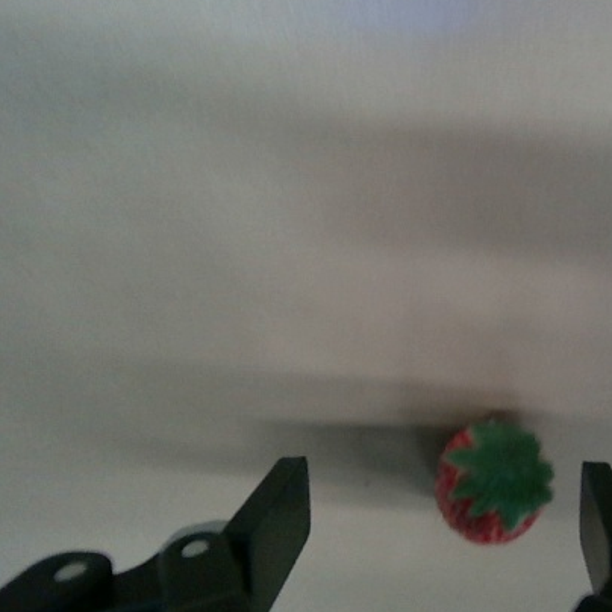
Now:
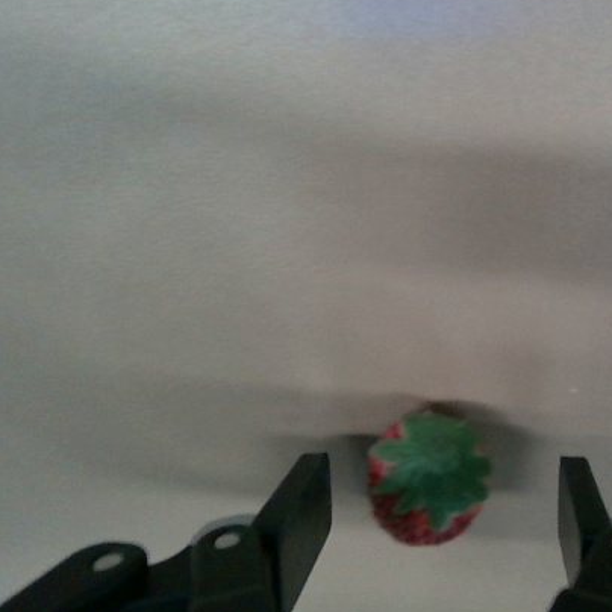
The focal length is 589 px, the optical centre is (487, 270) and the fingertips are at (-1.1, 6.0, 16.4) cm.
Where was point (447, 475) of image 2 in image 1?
[519, 480]
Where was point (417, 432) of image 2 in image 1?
[489, 442]
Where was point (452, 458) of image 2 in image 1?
[522, 464]
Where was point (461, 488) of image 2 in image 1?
[532, 492]
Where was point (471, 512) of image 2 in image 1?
[537, 513]
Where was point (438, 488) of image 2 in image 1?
[511, 492]
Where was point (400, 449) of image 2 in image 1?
[474, 457]
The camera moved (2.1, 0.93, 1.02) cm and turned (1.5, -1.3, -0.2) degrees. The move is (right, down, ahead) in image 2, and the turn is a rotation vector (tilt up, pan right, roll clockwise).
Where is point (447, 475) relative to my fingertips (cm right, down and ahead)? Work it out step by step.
Match in image 1: (519, 480)
Lens distortion: small
Corrected for the turn = (519, 480) rotated by (-1.5, 1.3, 0.2) degrees = (532, 498)
Shift in x = 532 - 447 = 85 px
Pixels from centre = 532 - 487 = 45 px
Depth = (focal length * move right - pixels from centre * move ahead) / shift = (589 * 2.1 - 45 * 1.02) / 85 = (1236.9 - 45.9) / 85 = 1191 / 85 = 14.0 cm
Right of the camera = (x - centre x) * depth / focal length = (447 - 487) * 14.0 / 589 = -1.0 cm
Down from the camera = (y - centre y) * depth / focal length = (475 - 270) * 14.0 / 589 = 4.9 cm
Offset = (right, down, depth) - fingertips = (-1.0, 4.9, 14.0) - (-1.1, 6.0, 16.4) = (0.1, -1.1, -2.4) cm
Between the fingers? maybe
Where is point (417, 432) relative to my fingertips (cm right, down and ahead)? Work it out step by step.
Match in image 1: (489, 442)
Lens distortion: small
Corrected for the turn = (489, 442) rotated by (-1.5, 1.3, 0.2) degrees = (502, 459)
Shift in x = 502 - 417 = 85 px
Pixels from centre = 502 - 487 = 15 px
Depth = (focal length * move right - pixels from centre * move ahead) / shift = (589 * 2.1 - 15 * 1.02) / 85 = (1236.9 - 15.3) / 85 = 1221.6 / 85 = 14.4 cm
Right of the camera = (x - centre x) * depth / focal length = (417 - 487) * 14.4 / 589 = -1.7 cm
Down from the camera = (y - centre y) * depth / focal length = (432 - 270) * 14.4 / 589 = 4.0 cm
Offset = (right, down, depth) - fingertips = (-1.7, 4.0, 14.4) - (-1.1, 6.0, 16.4) = (-0.6, -2.0, -2.0) cm
Between the fingers? no
